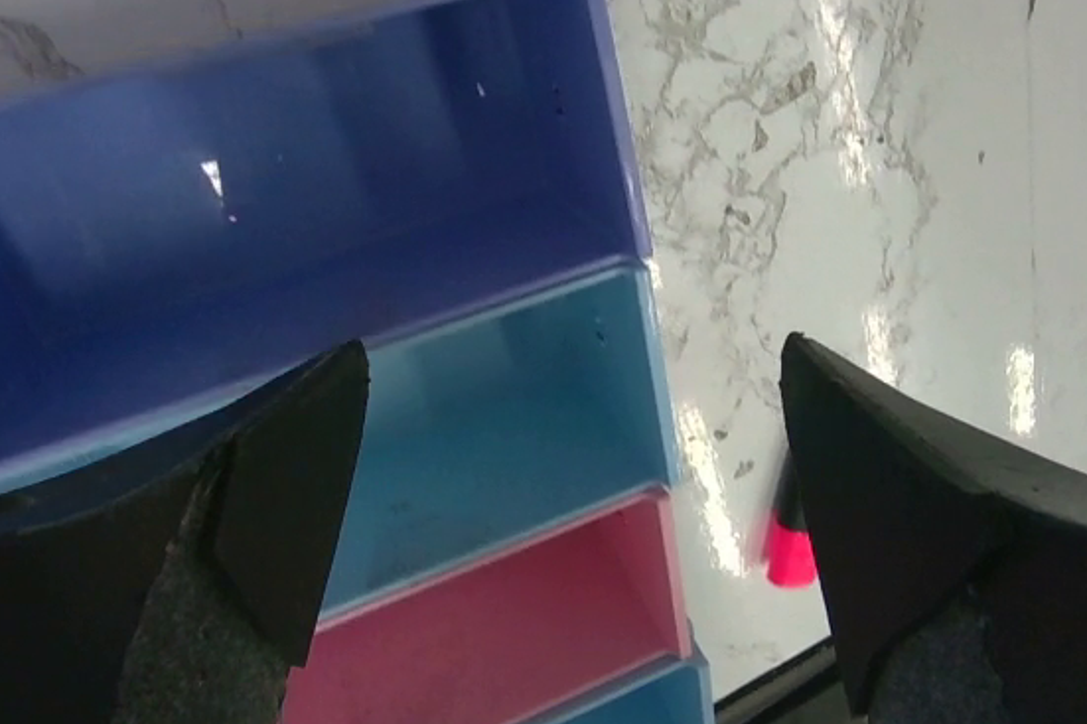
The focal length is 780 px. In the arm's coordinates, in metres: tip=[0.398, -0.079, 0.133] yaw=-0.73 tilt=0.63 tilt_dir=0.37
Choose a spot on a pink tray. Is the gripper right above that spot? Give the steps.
Pink tray: pixel (517, 632)
Where the gripper would land: (495, 253)
Error right in the image ≈ 0.007 m
Error up in the image ≈ -0.148 m
Image right, in the arm's axes = (cos(yaw), sin(yaw)) = (cos(-0.73), sin(-0.73)) = (0.745, -0.667)
Image up, in the arm's axes = (-sin(yaw), cos(yaw)) = (0.667, 0.745)
Move = error right × image right + error up × image up = 0.007 × (0.745, -0.667) + (-0.148) × (0.667, 0.745) = (-0.094, -0.115) m
Target = tip + move = (0.398, -0.079) + (-0.094, -0.115) = (0.304, -0.194) m
Length of the move = √((-0.094)² + (-0.115)²) = 0.149 m
Lined up (within 0.02 m)? 0.149 ≥ 0.02, so no
